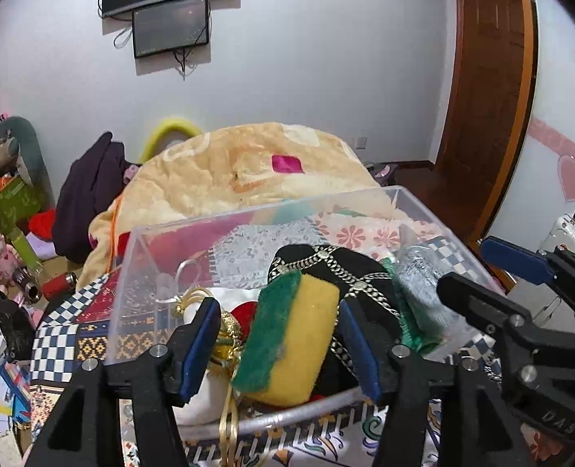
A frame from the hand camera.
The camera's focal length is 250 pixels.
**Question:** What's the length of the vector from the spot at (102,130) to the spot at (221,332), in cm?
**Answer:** About 153 centimetres.

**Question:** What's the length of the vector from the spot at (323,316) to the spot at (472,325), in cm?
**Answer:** About 7 centimetres.

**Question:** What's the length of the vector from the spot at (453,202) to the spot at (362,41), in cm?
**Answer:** About 143 centimetres.

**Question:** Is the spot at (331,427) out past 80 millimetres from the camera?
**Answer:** yes

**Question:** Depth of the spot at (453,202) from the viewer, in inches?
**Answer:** Roughly 68 inches.

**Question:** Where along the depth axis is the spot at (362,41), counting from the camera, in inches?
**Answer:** The depth is 48 inches.

